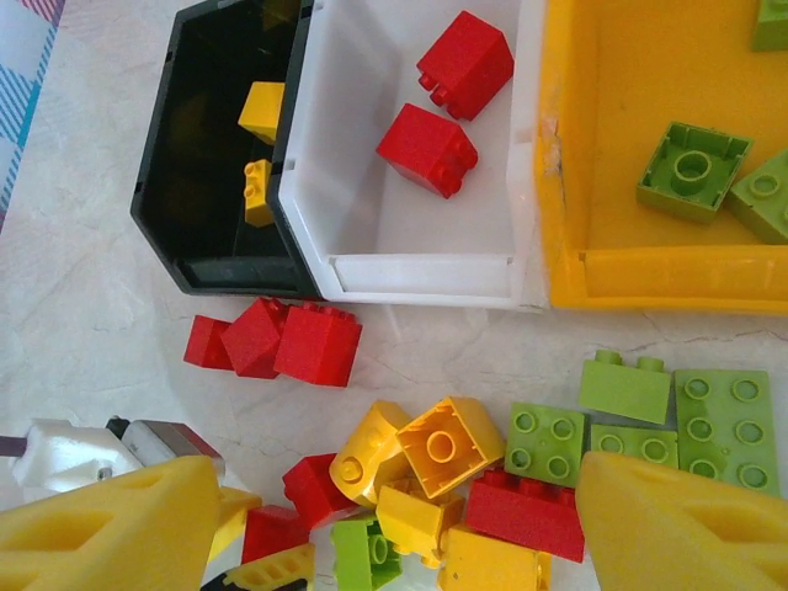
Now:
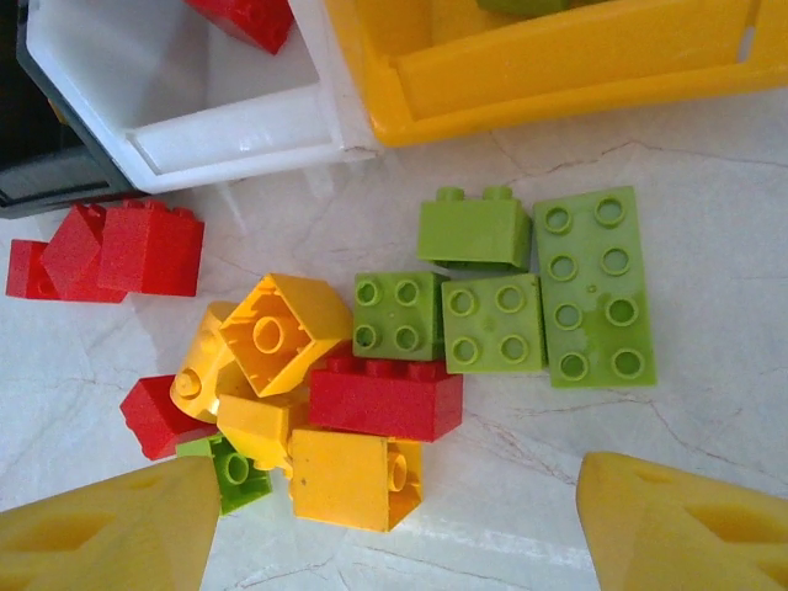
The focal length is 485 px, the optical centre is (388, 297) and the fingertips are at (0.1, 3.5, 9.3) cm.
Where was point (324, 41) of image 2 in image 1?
[530, 233]
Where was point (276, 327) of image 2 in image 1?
[449, 442]
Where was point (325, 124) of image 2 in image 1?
[509, 284]
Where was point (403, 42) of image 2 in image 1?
[582, 236]
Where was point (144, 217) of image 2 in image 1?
[324, 320]
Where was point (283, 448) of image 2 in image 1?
[436, 542]
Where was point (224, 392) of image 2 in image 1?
[383, 483]
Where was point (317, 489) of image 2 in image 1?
[466, 584]
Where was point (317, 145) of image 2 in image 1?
[495, 297]
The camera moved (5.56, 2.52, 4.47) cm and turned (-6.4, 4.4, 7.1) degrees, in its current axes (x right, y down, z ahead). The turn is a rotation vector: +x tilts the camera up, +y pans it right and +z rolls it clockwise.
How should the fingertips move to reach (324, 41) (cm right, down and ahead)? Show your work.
Same point in image 1: (530, 233)
Lens distortion: small
Corrected for the turn = (530, 233) rotated by (6.4, -4.4, -7.1) degrees = (481, 164)
Shift in x = 481 − 324 = 157 px
Pixels from centre = 481 − 388 = 93 px
Depth = (focal length × move right − pixels from centre × move ahead) / shift = (485 × 5.56 − 93 × 4.47) / 157 = (2696.6 − 415.71) / 157 = 2280.89 / 157 = 14.5 cm
Right of the camera = (x − centre x) × depth / focal length = (324 − 388) × 14.5 / 485 = -1.9 cm
Down from the camera = (y − centre y) × depth / focal length = (41 − 297) × 14.5 / 485 = -7.7 cm
From the fingertips = (right, down, depth) − fingertips = (-1.9, -7.7, 14.5) − (0.1, 3.5, 9.3) = (-2.0, -11.2, 5.2) cm
Would closing now pinch that exact spot? no
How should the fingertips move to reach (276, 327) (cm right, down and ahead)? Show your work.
Same point in image 1: (449, 442)
Lens distortion: small
Corrected for the turn = (449, 442) rotated by (6.4, -4.4, -7.1) degrees = (424, 378)
Shift in x = 424 − 276 = 148 px
Pixels from centre = 424 − 388 = 36 px
Depth = (focal length × move right − pixels from centre × move ahead) / shift = (485 × 5.56 − 36 × 4.47) / 148 = (2696.6 − 160.92) / 148 = 2535.68 / 148 = 17.1 cm
Right of the camera = (x − centre x) × depth / focal length = (276 − 388) × 17.1 / 485 = -3.9 cm
Down from the camera = (y − centre y) × depth / focal length = (327 − 297) × 17.1 / 485 = 1.1 cm
From the fingertips = (right, down, depth) − fingertips = (-3.9, 1.1, 17.1) − (0.1, 3.5, 9.3) = (-4.0, -2.4, 7.8) cm
Would closing now pinch that exact spot? no
